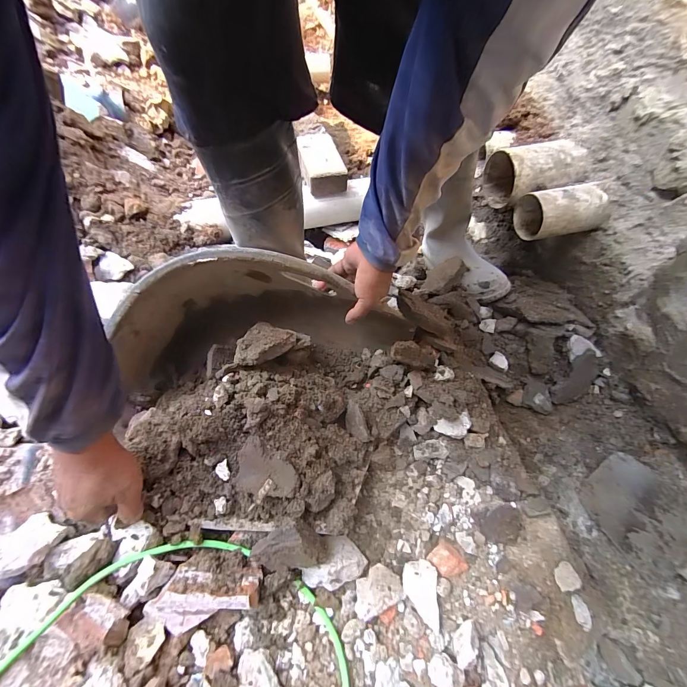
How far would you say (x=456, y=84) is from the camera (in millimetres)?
274

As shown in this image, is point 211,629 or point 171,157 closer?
point 211,629

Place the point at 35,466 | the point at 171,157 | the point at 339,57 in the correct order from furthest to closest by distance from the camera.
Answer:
the point at 171,157, the point at 339,57, the point at 35,466

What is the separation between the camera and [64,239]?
0.223 meters

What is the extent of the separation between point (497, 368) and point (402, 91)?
550mm

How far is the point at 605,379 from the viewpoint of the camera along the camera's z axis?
0.681 m

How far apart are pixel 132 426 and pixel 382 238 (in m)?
0.397

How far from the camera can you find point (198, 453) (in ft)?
1.405

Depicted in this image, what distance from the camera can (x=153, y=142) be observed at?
1127 mm

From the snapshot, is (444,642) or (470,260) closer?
(444,642)

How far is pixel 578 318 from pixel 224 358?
69.5cm

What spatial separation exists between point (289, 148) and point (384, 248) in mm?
239

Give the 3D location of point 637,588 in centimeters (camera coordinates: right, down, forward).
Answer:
(43.6, 36.3, 50.3)

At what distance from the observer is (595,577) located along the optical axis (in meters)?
0.482

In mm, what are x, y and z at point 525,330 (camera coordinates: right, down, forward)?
(384, -27, 718)

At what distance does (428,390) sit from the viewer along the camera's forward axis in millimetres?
540

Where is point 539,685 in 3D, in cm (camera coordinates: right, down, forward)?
(23.8, 41.4, 41.1)

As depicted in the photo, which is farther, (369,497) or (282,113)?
(369,497)

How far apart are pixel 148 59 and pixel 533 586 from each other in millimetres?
1964

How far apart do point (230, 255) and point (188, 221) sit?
54.6 centimetres

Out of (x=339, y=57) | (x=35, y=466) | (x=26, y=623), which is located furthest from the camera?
(x=339, y=57)

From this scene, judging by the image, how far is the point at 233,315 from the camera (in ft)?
1.860

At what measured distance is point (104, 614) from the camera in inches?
14.09
